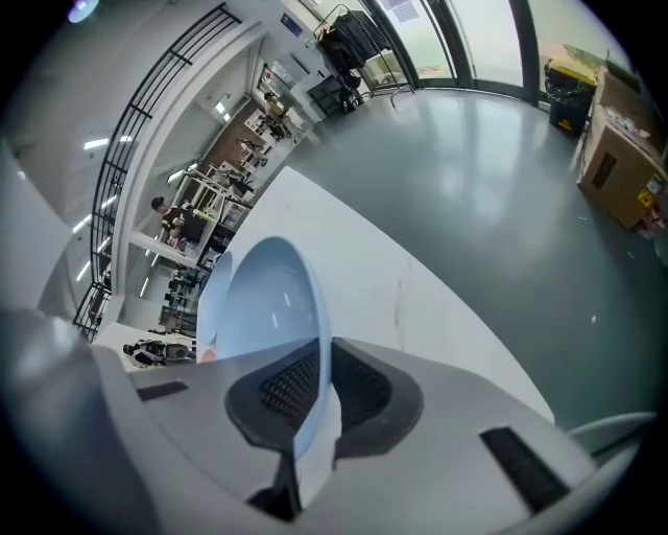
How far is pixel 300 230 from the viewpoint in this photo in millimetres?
268

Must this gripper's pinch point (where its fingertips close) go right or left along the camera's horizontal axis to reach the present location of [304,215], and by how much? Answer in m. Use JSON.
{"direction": "left", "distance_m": 0.044}

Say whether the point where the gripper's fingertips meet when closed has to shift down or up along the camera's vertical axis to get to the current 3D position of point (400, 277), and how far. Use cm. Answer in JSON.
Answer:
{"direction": "up", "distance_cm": 4.0}

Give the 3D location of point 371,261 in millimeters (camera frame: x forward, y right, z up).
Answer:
(166, 41, 3)

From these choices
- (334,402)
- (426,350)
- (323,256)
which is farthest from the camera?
(323,256)

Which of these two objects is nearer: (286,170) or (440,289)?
(440,289)

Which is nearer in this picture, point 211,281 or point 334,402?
point 334,402

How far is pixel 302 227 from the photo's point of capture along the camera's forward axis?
268 millimetres

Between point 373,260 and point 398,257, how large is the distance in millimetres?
27

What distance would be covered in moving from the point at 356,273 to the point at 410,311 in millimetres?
69

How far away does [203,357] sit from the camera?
289mm

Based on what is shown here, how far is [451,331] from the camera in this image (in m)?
0.117

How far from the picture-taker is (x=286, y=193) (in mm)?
367

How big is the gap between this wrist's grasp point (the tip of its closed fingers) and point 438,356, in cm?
11.0

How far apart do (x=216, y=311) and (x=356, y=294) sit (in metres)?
0.467

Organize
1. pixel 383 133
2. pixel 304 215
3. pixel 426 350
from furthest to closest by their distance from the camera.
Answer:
1. pixel 383 133
2. pixel 304 215
3. pixel 426 350

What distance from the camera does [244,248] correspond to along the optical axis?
41.0 centimetres

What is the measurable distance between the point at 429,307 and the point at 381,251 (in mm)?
73

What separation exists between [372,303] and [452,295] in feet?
0.244

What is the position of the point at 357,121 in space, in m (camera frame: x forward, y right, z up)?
(1.944, 0.387, 2.204)

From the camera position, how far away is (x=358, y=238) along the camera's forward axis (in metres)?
0.186

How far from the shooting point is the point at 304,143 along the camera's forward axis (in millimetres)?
2964

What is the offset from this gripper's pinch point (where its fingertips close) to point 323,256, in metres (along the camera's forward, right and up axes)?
(0.105, -0.006, 0.063)

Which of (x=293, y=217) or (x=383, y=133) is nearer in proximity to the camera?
(x=293, y=217)

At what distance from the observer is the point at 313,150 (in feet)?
7.903

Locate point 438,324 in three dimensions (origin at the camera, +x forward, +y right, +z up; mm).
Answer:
(117, 92, -52)

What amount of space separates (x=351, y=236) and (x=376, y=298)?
0.271 feet
